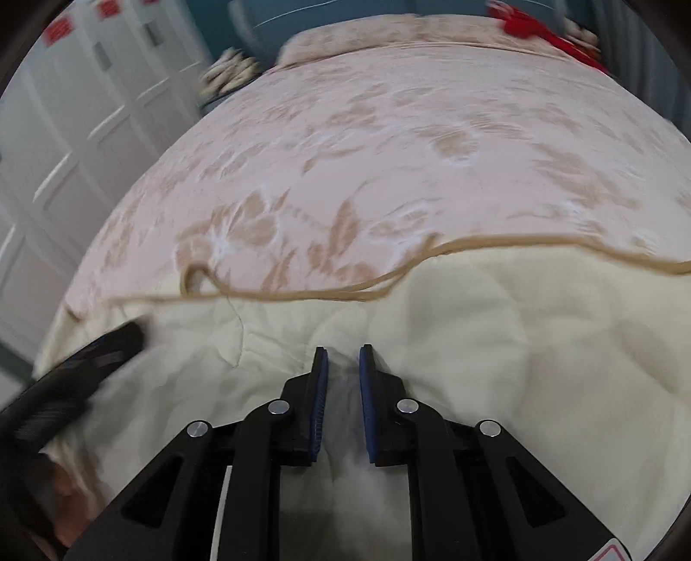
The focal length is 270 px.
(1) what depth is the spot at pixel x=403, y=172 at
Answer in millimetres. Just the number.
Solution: 212
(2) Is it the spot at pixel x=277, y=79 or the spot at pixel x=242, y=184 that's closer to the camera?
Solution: spot at pixel x=242, y=184
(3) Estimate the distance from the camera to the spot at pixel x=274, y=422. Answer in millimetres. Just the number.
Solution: 68
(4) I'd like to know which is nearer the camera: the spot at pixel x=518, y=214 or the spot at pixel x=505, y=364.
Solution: spot at pixel x=505, y=364
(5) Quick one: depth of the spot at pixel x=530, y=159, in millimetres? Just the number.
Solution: 185
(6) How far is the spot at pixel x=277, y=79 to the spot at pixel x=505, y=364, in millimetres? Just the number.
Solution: 1106
